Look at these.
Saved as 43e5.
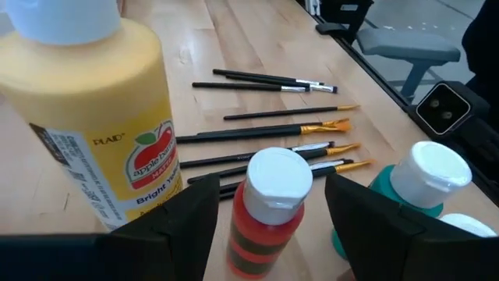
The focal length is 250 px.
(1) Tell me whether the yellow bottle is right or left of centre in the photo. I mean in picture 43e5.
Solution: left
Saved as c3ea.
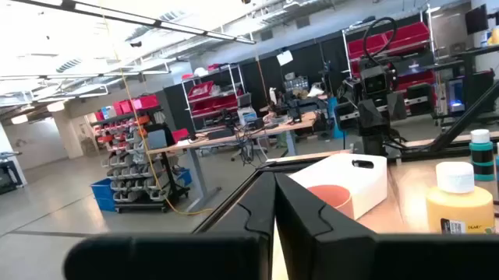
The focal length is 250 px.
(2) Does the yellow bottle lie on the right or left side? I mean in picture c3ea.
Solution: right
